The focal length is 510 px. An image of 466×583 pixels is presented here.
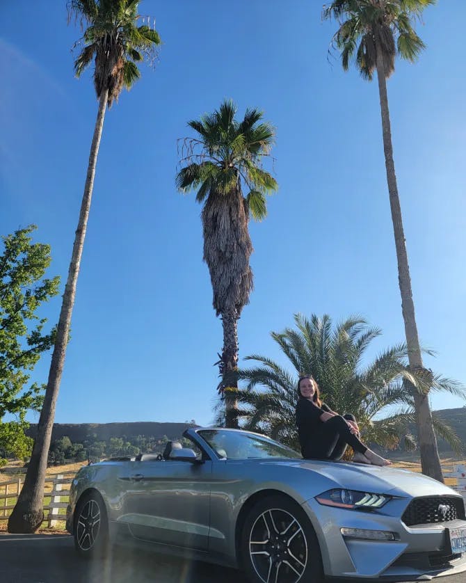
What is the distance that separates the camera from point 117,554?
18.6 feet

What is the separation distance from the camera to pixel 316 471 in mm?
3893

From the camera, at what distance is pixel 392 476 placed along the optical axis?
13.4ft

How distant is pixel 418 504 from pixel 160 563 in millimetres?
2876

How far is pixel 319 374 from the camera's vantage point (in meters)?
14.0

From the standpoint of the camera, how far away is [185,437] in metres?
5.23

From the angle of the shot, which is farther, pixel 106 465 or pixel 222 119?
pixel 222 119

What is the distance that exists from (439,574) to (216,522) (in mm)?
1745

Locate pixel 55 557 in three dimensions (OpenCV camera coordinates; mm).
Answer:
(-2078, 3110, 5973)

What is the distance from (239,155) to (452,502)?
16.8m

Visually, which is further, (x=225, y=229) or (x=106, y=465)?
(x=225, y=229)

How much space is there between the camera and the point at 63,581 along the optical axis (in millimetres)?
4656

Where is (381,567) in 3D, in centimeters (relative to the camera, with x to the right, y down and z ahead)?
(99, 183, 339)

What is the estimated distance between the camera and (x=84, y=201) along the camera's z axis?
48.4 feet

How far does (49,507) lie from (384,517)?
1177cm

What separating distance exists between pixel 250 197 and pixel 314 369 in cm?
824

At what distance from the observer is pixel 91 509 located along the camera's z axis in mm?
5766

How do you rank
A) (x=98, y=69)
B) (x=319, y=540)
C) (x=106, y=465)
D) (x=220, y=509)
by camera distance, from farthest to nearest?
(x=98, y=69)
(x=106, y=465)
(x=220, y=509)
(x=319, y=540)

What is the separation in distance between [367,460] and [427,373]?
9.30 m

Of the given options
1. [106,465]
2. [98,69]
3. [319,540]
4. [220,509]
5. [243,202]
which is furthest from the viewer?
[243,202]

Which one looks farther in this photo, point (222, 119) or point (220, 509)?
point (222, 119)

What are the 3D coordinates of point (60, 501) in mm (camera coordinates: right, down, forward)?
(-4625, 5612, 13672)

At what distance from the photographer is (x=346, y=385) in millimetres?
13539
